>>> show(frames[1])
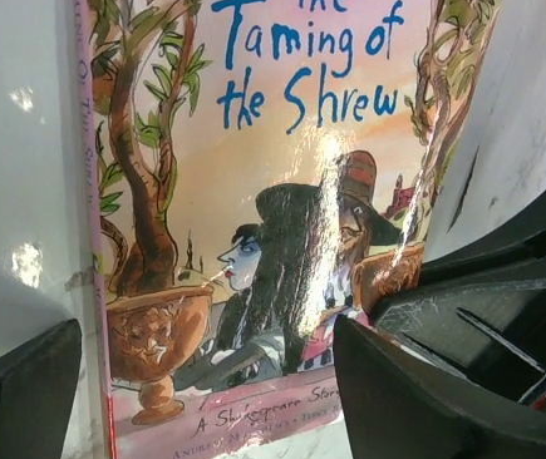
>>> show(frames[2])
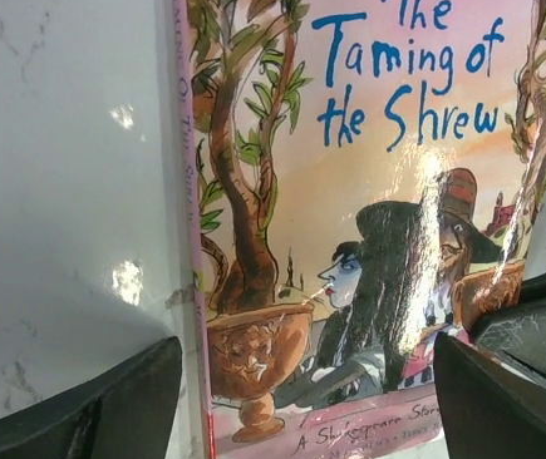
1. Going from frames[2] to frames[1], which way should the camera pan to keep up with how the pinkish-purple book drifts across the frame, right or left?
Left
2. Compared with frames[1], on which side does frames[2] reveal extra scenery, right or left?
Left
